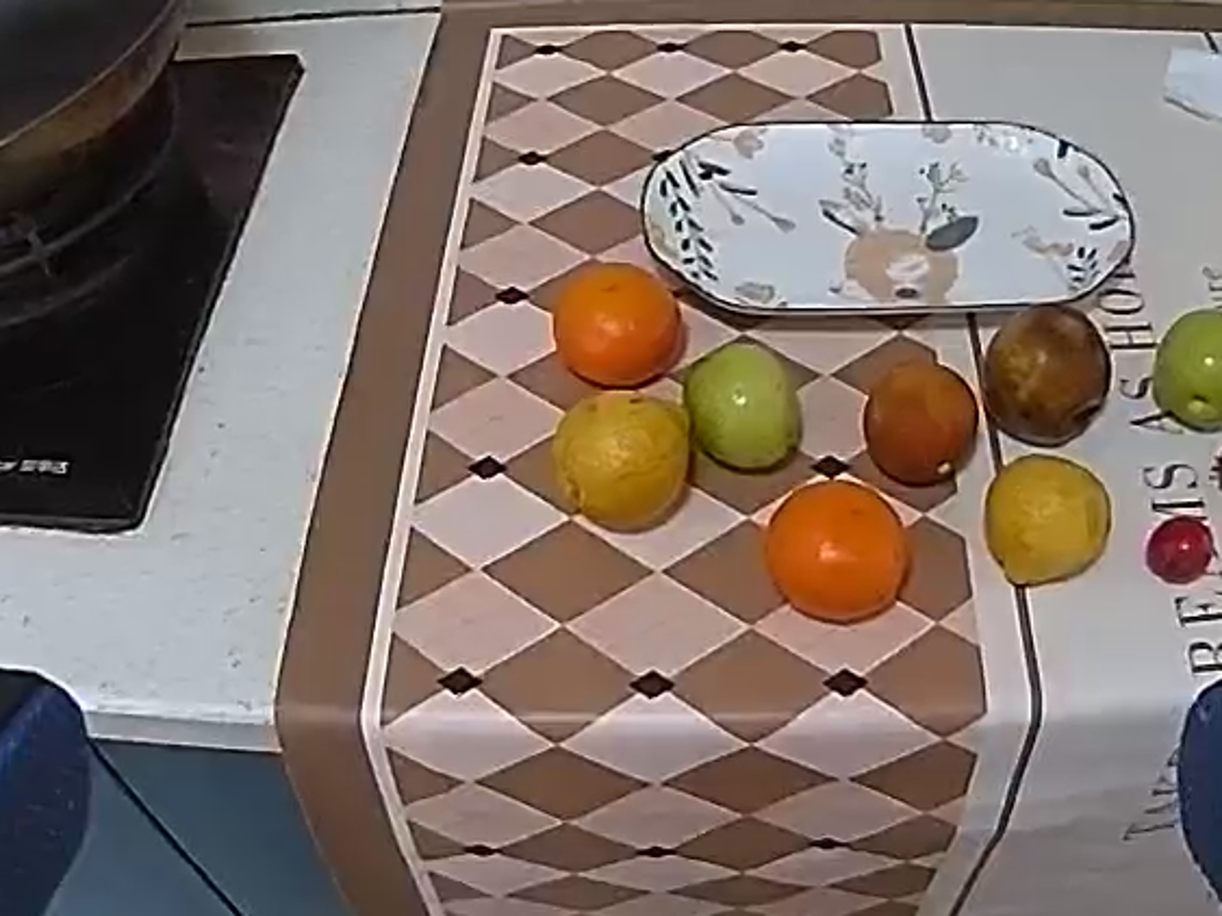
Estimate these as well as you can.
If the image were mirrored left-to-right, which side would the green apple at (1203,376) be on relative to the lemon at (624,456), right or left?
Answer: left
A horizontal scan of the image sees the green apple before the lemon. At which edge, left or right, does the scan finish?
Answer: left
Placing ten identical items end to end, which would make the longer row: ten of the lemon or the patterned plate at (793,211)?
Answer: the patterned plate
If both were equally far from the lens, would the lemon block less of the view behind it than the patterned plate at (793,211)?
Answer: yes
